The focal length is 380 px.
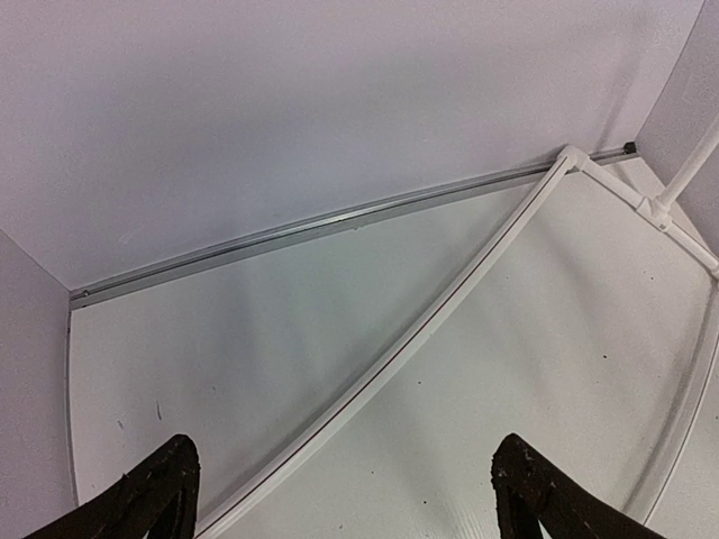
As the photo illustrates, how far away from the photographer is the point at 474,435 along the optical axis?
1.291 feet

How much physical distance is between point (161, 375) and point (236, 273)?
177 mm

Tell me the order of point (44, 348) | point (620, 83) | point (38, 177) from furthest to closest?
point (620, 83) → point (44, 348) → point (38, 177)

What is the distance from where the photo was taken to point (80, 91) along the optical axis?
30.2cm

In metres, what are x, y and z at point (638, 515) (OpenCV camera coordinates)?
(0.362, 0.317, 0.309)

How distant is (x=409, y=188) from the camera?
23.44 inches

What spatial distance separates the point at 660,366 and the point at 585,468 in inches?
7.66

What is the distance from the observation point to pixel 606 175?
1.850 feet

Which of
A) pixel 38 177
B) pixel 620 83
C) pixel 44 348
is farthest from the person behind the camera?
pixel 620 83

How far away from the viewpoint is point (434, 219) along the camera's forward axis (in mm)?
557

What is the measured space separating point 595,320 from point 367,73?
44.2 centimetres

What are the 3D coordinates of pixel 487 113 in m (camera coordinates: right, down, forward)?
(0.198, -0.216, 0.503)

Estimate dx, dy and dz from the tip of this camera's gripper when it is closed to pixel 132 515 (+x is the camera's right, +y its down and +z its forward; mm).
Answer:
(-43, -2, -38)

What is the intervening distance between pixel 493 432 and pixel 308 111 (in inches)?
17.08

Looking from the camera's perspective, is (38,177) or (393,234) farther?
(393,234)

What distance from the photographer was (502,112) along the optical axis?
20.01 inches

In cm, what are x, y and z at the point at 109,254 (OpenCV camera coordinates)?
(-36.9, -1.3, 50.8)

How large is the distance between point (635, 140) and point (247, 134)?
31.04 inches

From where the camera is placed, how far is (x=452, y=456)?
1.258 feet

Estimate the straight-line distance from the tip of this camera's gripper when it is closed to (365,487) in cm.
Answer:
34.0

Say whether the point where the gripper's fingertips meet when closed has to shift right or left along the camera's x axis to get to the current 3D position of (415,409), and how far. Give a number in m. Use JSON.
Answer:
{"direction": "right", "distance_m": 0.075}

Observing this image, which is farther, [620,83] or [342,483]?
[620,83]

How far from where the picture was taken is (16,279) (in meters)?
0.402

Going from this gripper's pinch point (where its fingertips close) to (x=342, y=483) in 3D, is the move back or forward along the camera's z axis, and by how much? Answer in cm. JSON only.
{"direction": "forward", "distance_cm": 28.1}

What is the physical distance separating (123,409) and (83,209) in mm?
272

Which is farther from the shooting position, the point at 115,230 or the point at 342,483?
the point at 115,230

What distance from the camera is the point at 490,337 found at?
45.5 centimetres
